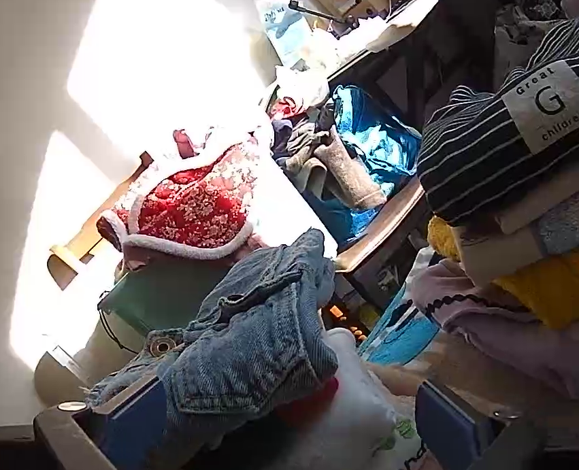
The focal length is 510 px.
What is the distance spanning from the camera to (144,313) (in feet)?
3.184

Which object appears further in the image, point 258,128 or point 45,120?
point 45,120

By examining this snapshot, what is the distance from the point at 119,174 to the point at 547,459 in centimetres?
143.0

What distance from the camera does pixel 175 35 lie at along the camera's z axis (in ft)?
4.851

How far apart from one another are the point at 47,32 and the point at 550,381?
1538mm

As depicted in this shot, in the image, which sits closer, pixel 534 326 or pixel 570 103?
pixel 570 103

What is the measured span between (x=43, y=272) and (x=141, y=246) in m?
0.553

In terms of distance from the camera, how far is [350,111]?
1090 millimetres

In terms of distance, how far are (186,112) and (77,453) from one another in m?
1.477

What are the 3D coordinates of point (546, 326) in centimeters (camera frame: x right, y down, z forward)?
(18.0, 6.2, 31.8)

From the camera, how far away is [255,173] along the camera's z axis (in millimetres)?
940

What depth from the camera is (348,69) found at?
120.7 cm

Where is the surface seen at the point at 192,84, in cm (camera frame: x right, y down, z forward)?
(-29.5, -46.0, 148.1)

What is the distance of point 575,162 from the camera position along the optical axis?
10.86 inches

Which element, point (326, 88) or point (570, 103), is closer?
point (570, 103)

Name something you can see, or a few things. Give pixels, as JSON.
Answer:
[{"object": "folded jeans", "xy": [256, 338]}]

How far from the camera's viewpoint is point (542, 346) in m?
0.318

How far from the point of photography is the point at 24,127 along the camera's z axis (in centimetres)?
127.6
